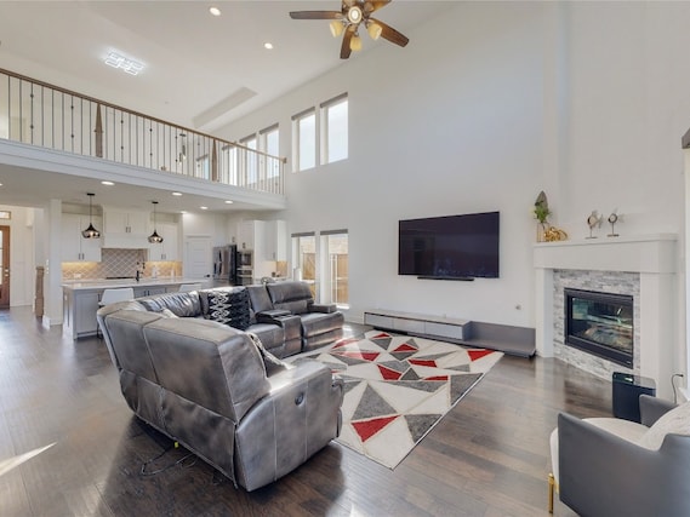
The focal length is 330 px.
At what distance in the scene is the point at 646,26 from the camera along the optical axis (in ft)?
11.2

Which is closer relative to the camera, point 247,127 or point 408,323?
point 408,323

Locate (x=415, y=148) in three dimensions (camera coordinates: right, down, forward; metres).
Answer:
(1.26, -2.01, 6.00)

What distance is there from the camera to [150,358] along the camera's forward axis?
216 centimetres

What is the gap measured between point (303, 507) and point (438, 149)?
17.8 ft

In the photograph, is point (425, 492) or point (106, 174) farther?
point (106, 174)

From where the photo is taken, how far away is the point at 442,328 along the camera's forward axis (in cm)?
521

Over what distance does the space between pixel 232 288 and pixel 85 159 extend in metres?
2.96

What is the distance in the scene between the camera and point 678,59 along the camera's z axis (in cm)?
292

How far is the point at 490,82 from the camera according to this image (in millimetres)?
5193

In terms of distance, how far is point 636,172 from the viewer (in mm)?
3582

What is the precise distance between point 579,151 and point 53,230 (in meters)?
9.37

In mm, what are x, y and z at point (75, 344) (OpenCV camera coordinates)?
(-4323, 1379, 5013)

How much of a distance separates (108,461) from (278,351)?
236 centimetres

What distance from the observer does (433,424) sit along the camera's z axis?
107 inches

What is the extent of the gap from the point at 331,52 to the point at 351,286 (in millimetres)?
4793

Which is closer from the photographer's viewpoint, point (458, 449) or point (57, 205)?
point (458, 449)

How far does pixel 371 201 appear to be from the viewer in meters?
6.61

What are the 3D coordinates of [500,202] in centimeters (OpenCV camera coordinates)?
(235, -85, 510)

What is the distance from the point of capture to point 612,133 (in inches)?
152

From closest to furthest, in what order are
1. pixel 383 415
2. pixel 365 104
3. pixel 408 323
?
pixel 383 415, pixel 408 323, pixel 365 104

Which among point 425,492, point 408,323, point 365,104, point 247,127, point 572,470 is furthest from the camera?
point 247,127

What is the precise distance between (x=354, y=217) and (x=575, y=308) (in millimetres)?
4049
